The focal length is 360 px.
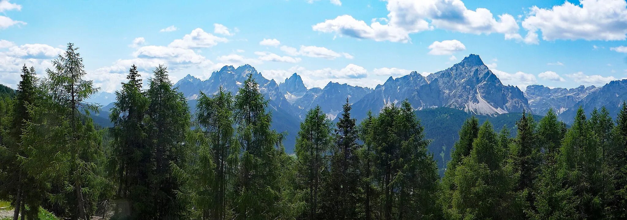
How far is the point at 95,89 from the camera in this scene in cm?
1920

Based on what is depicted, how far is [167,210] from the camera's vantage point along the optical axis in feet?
74.9

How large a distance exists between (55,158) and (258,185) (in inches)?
426

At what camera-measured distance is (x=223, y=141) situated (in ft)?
64.1

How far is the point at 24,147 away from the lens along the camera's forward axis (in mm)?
21344

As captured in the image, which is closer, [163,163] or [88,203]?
[163,163]

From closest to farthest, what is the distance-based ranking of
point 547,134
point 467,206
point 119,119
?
point 119,119 < point 467,206 < point 547,134

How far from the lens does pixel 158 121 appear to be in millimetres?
22141

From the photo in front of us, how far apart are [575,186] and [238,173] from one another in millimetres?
24879

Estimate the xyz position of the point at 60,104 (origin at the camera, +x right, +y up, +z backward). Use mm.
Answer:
(-13304, 306, -18984)

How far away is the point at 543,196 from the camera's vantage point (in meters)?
26.2

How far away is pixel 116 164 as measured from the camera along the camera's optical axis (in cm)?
2173

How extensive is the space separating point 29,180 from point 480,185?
30413 millimetres

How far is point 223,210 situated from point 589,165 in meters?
26.6

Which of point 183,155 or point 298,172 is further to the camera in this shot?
point 298,172

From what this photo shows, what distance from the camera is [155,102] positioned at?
22.2 meters

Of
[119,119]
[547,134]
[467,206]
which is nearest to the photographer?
[119,119]

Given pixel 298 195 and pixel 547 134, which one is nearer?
pixel 298 195

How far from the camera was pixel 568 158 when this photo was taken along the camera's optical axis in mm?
27406

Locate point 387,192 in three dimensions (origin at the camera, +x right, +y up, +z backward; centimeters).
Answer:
(574, -634, -2791)

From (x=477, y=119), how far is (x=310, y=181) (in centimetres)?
2073

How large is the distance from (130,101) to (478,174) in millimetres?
23559

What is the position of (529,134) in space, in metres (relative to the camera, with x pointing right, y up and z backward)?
(17.58, -2.00, -29.42)
